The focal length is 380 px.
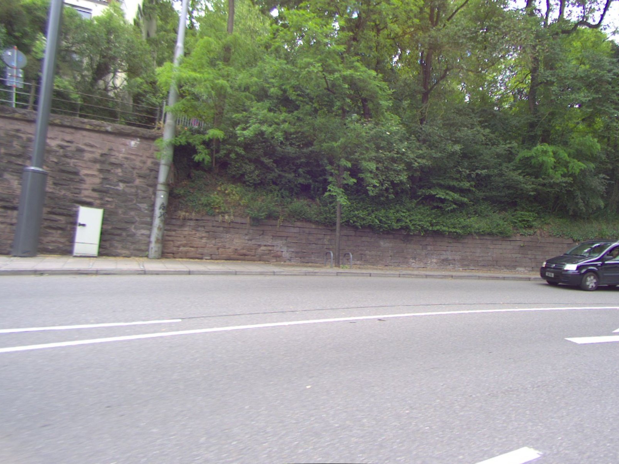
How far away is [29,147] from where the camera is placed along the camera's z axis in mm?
11106

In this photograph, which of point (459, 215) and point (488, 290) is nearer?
point (488, 290)

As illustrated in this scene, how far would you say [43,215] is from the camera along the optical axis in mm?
11465

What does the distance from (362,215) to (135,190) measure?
8346 mm

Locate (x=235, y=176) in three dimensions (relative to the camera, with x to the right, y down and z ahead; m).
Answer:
(-2.90, -2.11, 15.17)

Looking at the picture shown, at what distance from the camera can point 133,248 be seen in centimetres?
1240

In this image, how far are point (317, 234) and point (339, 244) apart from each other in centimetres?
98

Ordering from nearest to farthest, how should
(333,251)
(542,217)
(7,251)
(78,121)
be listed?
(7,251)
(78,121)
(333,251)
(542,217)

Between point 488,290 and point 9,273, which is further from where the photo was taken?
point 488,290

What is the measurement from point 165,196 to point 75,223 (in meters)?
2.80

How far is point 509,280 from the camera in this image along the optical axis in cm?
1136

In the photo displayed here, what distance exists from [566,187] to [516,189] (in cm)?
252

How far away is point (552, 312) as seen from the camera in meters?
6.92

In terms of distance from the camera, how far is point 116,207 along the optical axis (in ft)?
40.4

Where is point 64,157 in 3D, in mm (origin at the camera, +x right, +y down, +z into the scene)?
(-7329, -2134, 11856)

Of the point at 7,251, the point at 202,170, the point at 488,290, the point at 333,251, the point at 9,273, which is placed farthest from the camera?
the point at 333,251

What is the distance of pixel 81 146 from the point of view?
1209 cm

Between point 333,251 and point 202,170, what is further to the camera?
point 333,251

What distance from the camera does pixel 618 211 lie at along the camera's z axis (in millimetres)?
18175

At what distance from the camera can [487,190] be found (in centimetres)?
1743

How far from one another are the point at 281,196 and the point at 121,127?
585cm

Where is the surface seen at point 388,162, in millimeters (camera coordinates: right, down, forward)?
(3251, -2708, 15437)

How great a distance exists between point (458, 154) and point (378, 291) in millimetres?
12212
